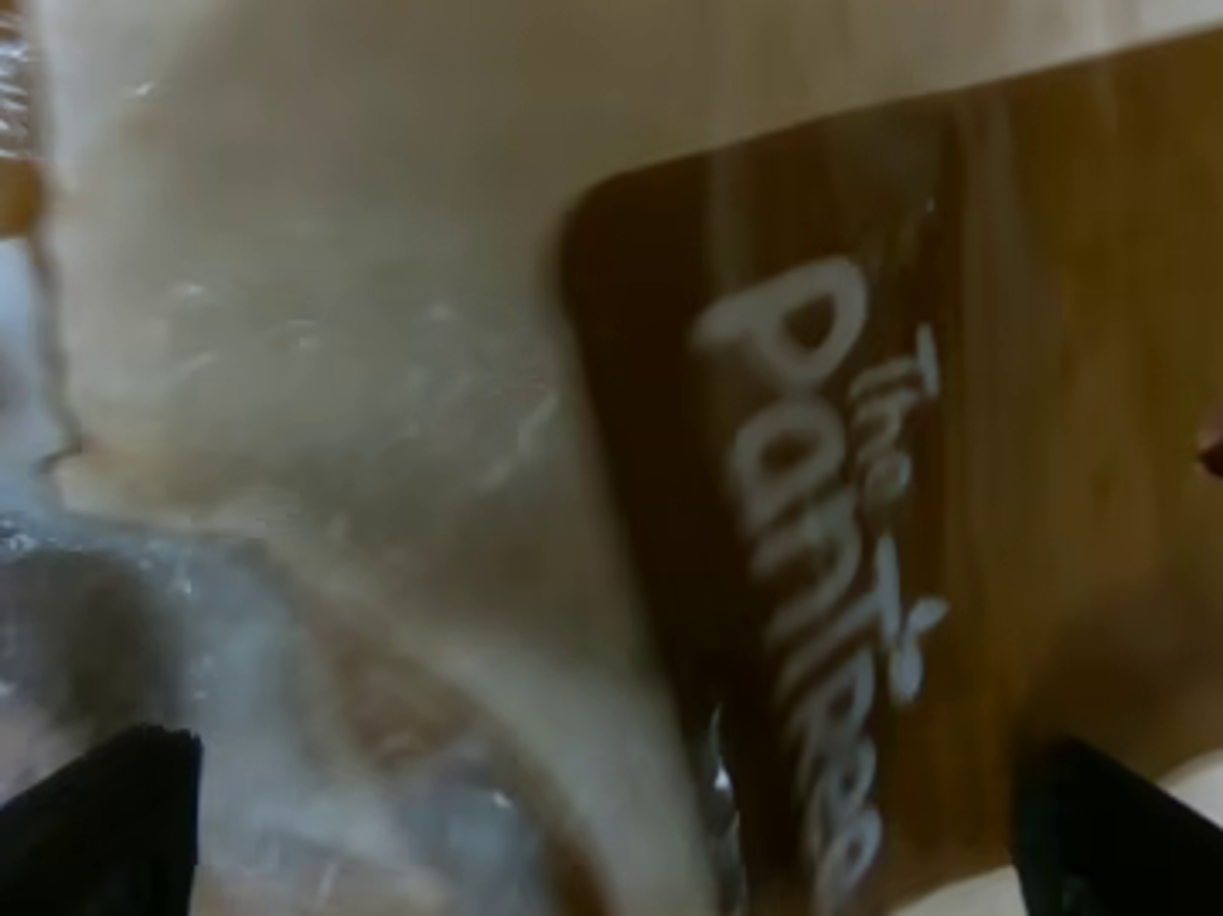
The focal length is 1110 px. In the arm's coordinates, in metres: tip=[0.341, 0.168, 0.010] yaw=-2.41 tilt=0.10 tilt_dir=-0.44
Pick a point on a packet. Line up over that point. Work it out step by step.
Packet: at (638, 161)
Where the gripper would land: (616, 772)
Error right in the image ~ 0.002 m
Error up in the image ~ 0.052 m
Image right, in the arm's axes = (cos(yaw), sin(yaw)) = (cos(-2.41), sin(-2.41)) = (-0.744, -0.668)
Image up, in the arm's axes = (-sin(yaw), cos(yaw)) = (0.668, -0.744)
Move = error right * image right + error up * image up = 0.002 * (-0.744, -0.668) + 0.052 * (0.668, -0.744) = (0.033, -0.040) m
Target = tip + move = (0.341, 0.168) + (0.033, -0.040) = (0.374, 0.128) m
Distance to move = sqrt(0.033**2 + (-0.040)**2) = 0.052 m
Lined up already (within 0.02 m)? 0.052 >= 0.02, so no
